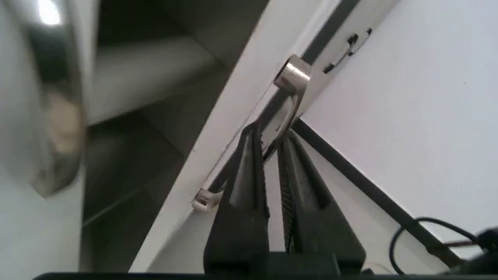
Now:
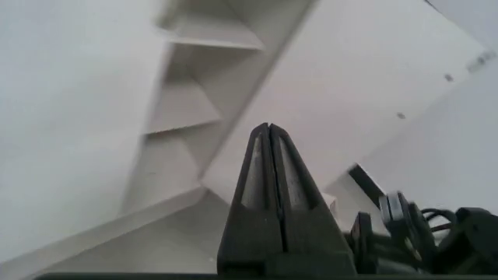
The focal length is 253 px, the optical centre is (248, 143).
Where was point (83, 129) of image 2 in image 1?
out of view
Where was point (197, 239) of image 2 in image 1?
out of view
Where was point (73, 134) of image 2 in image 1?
out of view
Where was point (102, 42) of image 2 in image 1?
out of view
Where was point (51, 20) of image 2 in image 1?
out of view
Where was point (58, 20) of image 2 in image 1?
out of view
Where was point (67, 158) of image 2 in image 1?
out of view
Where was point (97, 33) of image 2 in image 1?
out of view
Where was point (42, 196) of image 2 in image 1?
out of view
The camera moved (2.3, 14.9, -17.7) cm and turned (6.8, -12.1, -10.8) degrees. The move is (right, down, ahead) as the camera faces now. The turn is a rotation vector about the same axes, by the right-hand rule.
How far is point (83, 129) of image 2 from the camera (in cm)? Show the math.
Same point in image 1: out of view, so can't triangulate
Estimated depth ≈ 34.6 cm
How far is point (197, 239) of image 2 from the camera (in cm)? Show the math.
Same point in image 1: out of view, so can't triangulate
Estimated depth ≈ 92.3 cm
